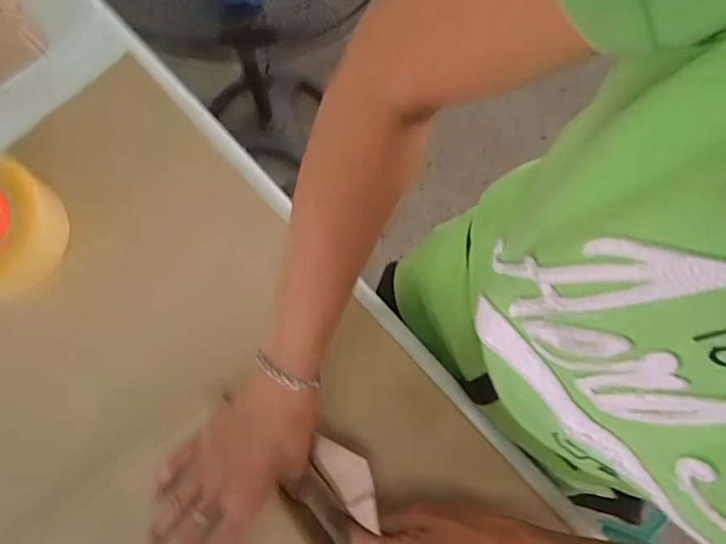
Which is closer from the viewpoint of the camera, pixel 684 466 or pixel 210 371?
pixel 684 466

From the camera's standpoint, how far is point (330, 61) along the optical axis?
1.368 meters

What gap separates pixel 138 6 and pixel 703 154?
2.607ft

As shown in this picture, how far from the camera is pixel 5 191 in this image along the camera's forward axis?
44.1 centimetres

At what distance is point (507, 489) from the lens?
1.413 ft

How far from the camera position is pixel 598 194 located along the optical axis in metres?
0.194

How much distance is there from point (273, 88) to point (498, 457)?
1097mm

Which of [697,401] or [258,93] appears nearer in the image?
[697,401]

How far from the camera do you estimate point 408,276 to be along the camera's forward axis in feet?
1.765

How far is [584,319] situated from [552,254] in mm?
31

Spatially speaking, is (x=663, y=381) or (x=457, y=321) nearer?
(x=663, y=381)

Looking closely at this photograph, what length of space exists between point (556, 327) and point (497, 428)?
23.1cm

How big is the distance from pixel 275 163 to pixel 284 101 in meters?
0.172

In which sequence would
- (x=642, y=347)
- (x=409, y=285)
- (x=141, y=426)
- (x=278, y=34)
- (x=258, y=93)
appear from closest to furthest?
1. (x=642, y=347)
2. (x=141, y=426)
3. (x=409, y=285)
4. (x=278, y=34)
5. (x=258, y=93)

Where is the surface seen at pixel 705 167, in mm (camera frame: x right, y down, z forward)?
(104, -32, 154)

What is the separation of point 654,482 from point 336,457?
20.7 centimetres

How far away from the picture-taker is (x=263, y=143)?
1.266 m

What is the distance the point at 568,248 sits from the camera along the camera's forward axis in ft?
0.691

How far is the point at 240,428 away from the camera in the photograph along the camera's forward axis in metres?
0.364

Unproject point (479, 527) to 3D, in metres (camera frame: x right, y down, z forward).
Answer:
(0.086, 0.190, 0.367)

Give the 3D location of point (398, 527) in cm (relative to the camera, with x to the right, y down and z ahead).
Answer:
(2.6, 19.2, 36.8)

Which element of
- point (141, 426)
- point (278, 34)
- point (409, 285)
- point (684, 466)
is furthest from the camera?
point (278, 34)

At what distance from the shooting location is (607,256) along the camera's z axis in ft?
0.621
